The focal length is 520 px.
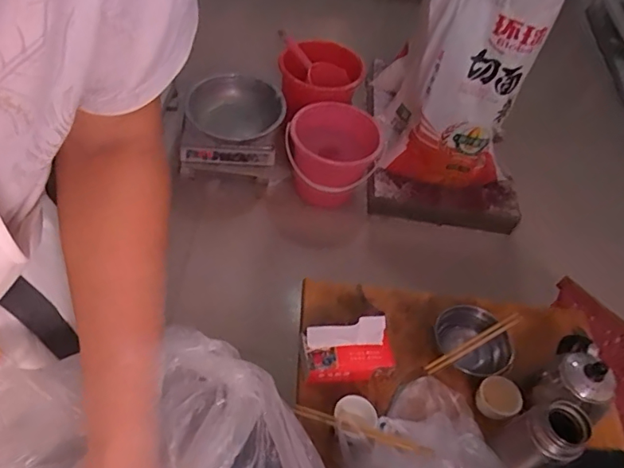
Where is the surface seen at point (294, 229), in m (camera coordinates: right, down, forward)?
(-0.069, -0.015, 1.893)

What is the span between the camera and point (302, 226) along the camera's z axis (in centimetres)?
191.2

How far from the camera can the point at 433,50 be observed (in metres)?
1.590

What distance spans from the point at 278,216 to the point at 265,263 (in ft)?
0.601

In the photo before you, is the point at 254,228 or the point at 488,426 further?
the point at 254,228

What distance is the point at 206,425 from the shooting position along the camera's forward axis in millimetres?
436

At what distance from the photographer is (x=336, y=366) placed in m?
0.927

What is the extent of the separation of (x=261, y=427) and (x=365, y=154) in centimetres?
140.0

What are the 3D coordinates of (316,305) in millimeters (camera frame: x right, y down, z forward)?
(6, 139, 1025)

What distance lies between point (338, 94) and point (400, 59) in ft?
1.059

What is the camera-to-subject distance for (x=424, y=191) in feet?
6.127

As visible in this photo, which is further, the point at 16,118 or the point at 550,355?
the point at 550,355

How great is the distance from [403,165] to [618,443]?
113.6 cm

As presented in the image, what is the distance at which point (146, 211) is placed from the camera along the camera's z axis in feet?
1.225

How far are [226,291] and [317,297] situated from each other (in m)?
0.810

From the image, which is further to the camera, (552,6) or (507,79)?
(507,79)

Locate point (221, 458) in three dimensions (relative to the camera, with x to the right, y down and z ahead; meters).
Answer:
(-0.073, 0.180, 0.410)

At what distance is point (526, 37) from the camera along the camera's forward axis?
1.405 m

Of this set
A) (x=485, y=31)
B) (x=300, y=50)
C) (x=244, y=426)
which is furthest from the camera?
(x=300, y=50)

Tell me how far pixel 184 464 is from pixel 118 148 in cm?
26.2

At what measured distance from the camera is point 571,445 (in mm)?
730

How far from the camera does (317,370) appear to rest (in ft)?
2.996

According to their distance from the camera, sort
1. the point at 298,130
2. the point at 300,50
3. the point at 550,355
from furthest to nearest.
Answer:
1. the point at 300,50
2. the point at 298,130
3. the point at 550,355
